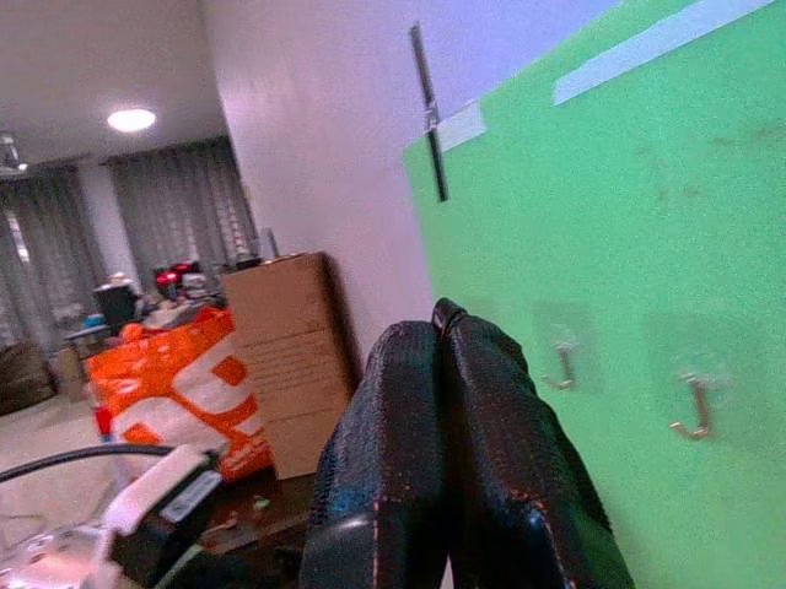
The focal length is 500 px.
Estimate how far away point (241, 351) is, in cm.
90.9
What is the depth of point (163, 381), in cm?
95.3
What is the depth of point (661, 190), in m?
0.198
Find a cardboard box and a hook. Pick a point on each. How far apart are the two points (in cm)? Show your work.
Cardboard box: at (283, 303), depth ~ 88.4 cm
Hook: at (696, 383), depth ~ 20.7 cm
Gap across the image ~ 32.4 cm
Depth gap = 88.4 - 20.7 = 67.7 cm
Total distance = sqrt(gap across the image**2 + depth gap**2) = sqrt(32.4**2 + 67.7**2) = 75.1 cm
